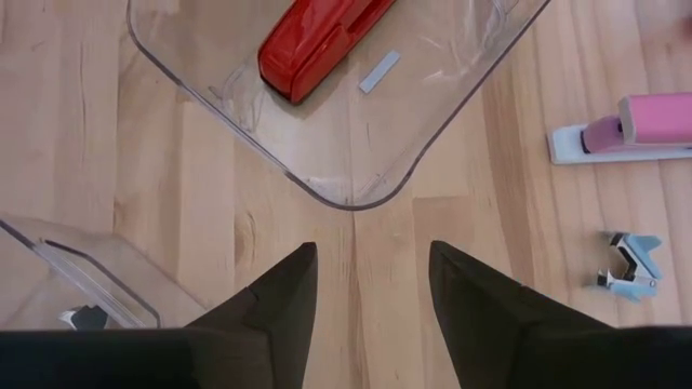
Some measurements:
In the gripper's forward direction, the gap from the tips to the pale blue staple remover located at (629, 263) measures 13.4 cm.
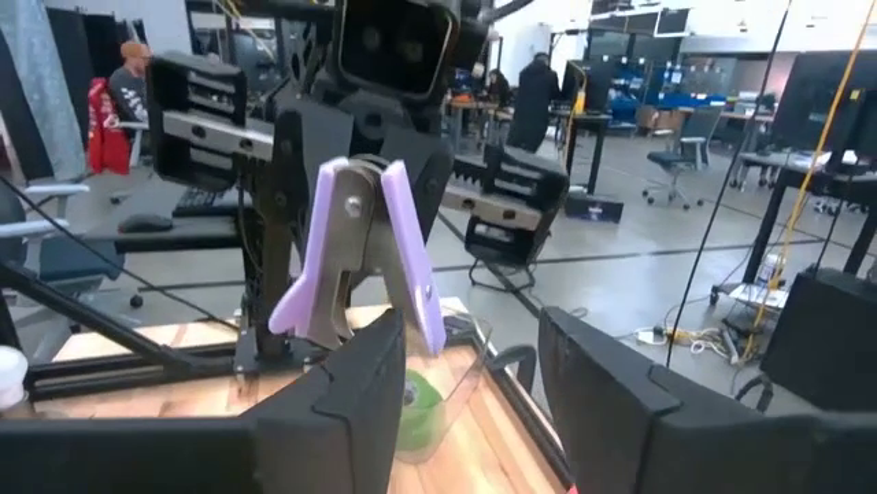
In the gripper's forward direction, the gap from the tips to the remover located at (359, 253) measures 0.8 cm.
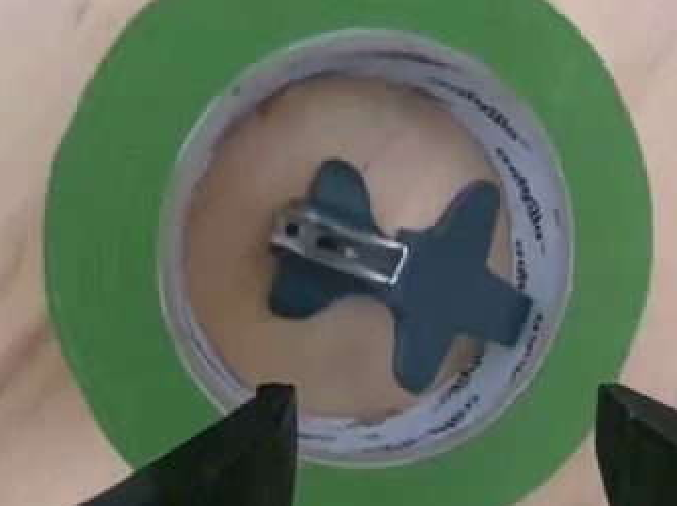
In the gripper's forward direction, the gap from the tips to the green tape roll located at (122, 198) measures 1.6 cm.
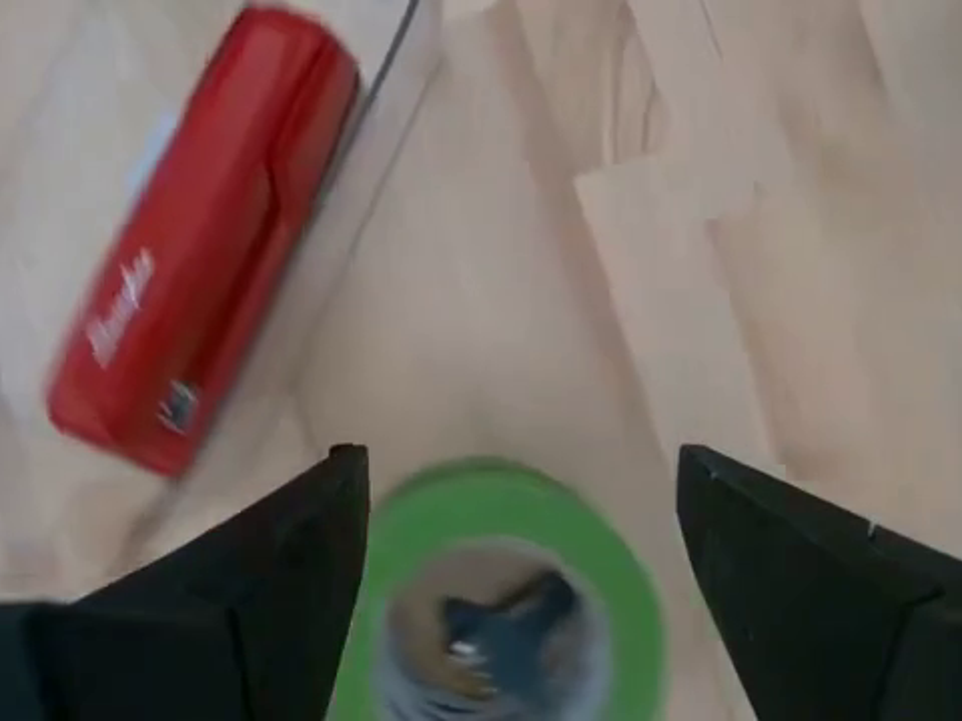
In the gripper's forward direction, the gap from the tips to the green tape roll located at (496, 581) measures 12.6 cm.
